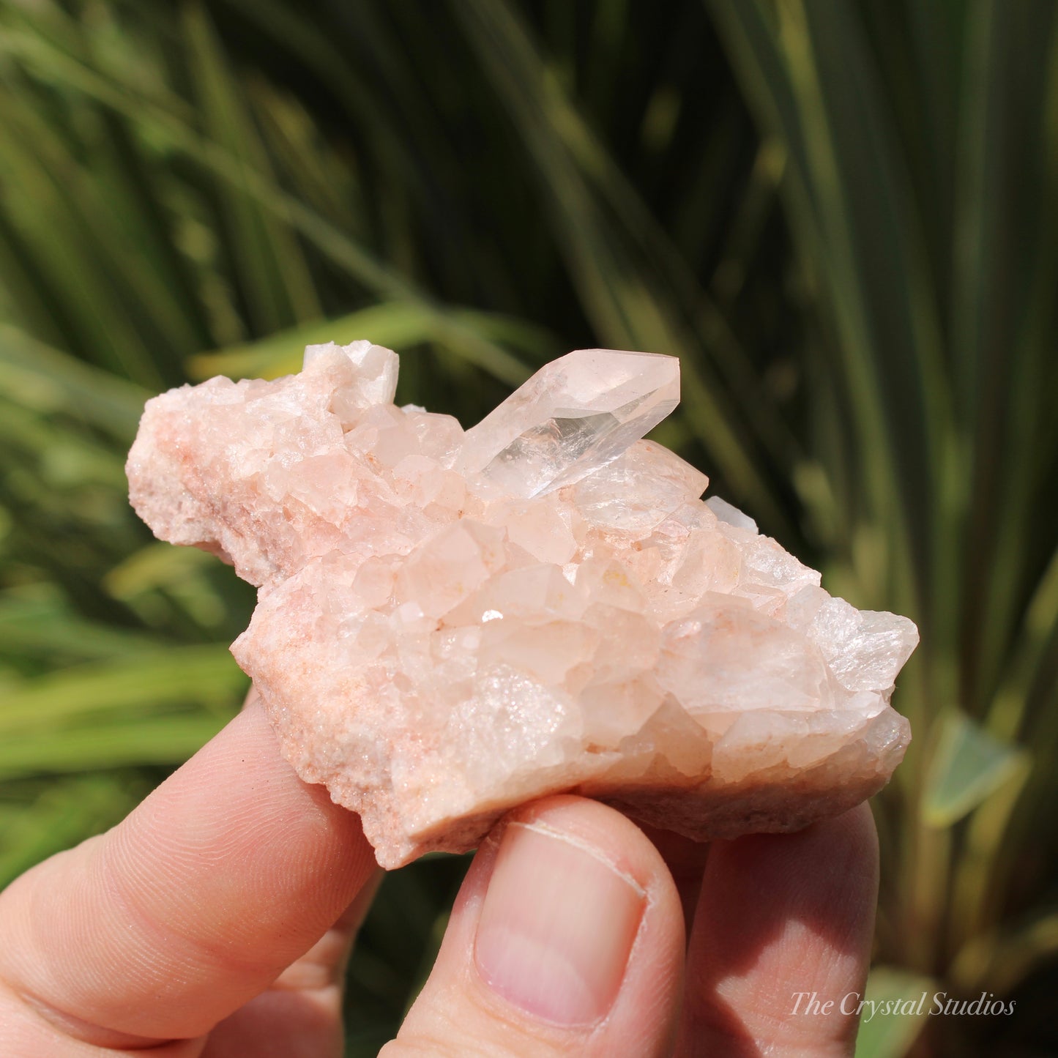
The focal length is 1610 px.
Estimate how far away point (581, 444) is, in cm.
12.0
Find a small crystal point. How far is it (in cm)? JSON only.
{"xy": [570, 419], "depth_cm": 12.0}
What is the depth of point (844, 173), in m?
0.168
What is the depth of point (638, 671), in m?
0.109
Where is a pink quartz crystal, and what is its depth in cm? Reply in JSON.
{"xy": [520, 606], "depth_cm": 10.9}
